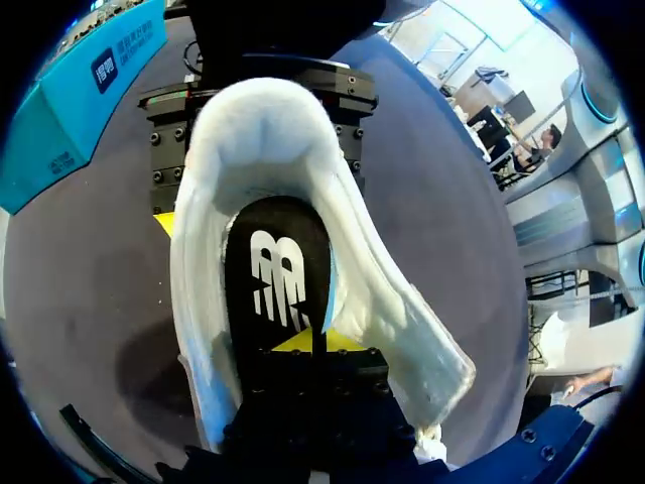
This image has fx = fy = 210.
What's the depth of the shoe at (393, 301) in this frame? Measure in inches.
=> 3.1 inches
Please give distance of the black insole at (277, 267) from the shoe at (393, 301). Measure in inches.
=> 2.1 inches
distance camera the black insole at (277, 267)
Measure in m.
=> 0.099 meters
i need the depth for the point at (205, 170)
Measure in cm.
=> 6.3 centimeters
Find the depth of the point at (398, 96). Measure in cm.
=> 27.6 centimeters
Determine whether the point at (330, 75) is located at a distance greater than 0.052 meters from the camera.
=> yes
